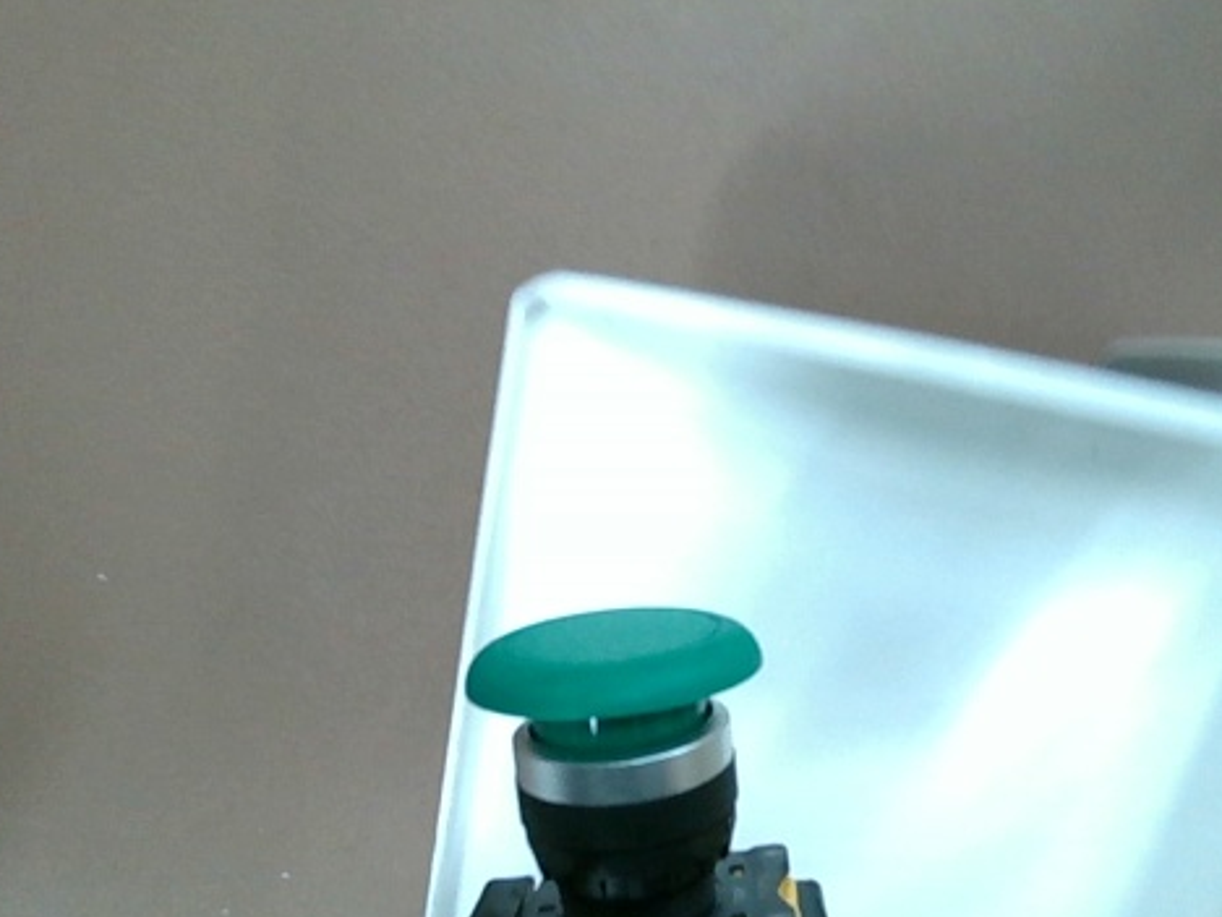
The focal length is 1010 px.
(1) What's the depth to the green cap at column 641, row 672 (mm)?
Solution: 123
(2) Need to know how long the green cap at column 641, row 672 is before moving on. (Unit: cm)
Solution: 3.4
